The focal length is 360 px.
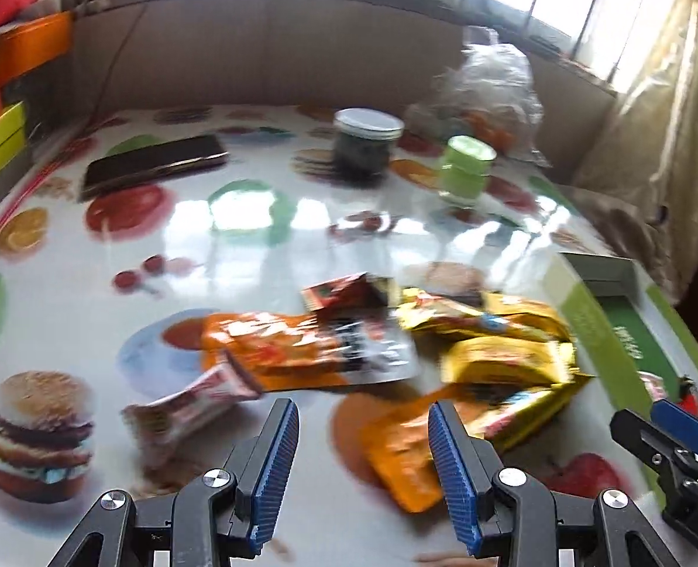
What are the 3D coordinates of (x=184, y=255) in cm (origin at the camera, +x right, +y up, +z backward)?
(-12.4, 2.3, -25.2)

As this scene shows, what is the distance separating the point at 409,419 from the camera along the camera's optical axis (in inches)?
7.23

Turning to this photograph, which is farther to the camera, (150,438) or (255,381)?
(255,381)

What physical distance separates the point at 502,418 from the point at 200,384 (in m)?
0.153

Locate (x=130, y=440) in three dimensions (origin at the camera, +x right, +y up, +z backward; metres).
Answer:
(-0.116, -0.079, -0.150)

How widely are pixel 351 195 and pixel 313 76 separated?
328 mm

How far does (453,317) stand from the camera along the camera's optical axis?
0.222m

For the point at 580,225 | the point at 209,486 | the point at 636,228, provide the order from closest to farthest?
the point at 209,486, the point at 580,225, the point at 636,228

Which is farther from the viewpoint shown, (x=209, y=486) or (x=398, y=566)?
(x=398, y=566)

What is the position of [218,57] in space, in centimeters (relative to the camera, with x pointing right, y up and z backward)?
(-21.2, 37.3, -47.5)

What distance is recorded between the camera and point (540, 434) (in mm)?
192

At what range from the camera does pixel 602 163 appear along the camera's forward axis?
2.103 ft

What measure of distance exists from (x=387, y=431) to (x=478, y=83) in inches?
19.54

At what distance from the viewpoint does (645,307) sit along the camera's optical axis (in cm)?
30.2

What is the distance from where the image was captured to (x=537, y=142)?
66.7 cm

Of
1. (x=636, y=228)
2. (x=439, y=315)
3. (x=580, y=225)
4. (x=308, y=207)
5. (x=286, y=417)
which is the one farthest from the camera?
(x=636, y=228)

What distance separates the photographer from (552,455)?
182mm

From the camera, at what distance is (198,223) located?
28.0 cm

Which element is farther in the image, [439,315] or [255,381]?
[439,315]

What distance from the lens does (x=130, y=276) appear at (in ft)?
0.749

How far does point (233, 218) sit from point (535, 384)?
0.259 meters

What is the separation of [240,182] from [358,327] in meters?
0.205

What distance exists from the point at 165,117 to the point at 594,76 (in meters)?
0.852
